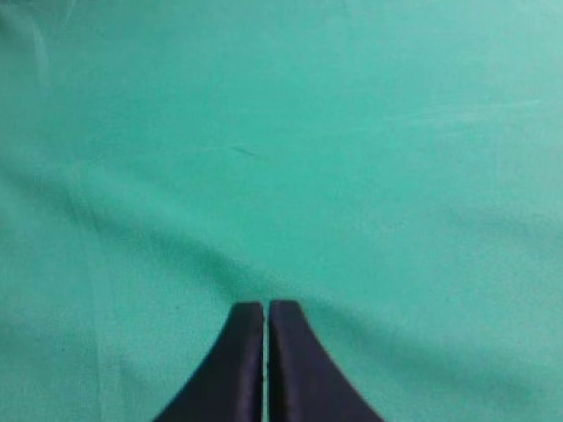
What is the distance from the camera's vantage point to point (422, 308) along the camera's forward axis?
0.274 meters

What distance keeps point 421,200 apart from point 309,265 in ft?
0.243

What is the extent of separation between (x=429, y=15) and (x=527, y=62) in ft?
0.282

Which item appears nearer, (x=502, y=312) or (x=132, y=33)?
(x=502, y=312)

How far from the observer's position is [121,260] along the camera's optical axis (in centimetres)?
30.1

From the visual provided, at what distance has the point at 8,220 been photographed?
323mm

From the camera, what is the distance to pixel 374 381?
254mm

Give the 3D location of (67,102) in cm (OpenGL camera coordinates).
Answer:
(-15.0, 7.6, -39.8)

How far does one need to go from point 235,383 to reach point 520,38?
15.96 inches

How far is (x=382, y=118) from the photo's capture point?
0.367m

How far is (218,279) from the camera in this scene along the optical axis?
28.9cm

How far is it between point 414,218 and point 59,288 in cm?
18.8

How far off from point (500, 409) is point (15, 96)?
0.360m

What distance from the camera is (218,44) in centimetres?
43.9

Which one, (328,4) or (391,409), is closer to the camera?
(391,409)

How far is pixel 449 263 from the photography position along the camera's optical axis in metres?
0.291

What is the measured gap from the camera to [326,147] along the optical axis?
1.157ft

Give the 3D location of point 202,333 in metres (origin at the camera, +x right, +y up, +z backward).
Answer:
(-0.037, -0.057, -0.271)

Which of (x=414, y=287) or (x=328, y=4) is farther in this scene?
(x=328, y=4)

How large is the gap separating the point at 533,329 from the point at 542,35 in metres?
0.248

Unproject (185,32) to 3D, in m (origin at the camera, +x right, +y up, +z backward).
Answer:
(-0.077, 0.142, -0.454)
